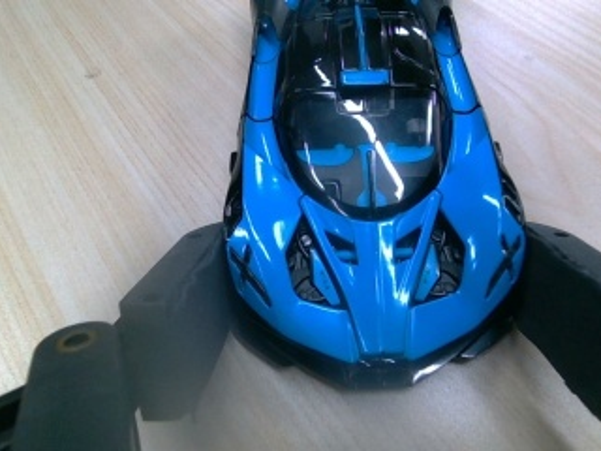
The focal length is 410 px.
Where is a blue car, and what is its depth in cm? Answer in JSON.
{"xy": [372, 215], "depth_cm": 8.1}
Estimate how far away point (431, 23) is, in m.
0.104
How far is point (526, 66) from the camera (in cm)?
14.9
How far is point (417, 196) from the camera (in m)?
0.083
